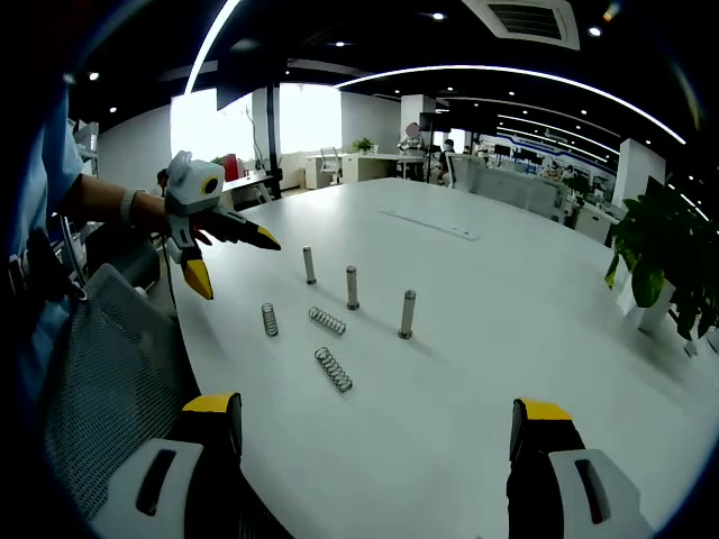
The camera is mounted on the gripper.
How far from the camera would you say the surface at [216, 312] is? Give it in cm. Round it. about 29 centimeters
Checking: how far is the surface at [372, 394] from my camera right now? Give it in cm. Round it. about 20 centimeters
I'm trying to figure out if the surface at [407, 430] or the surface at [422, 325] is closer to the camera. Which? the surface at [407, 430]
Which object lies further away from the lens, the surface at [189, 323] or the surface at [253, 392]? the surface at [189, 323]
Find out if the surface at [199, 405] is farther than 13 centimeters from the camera no
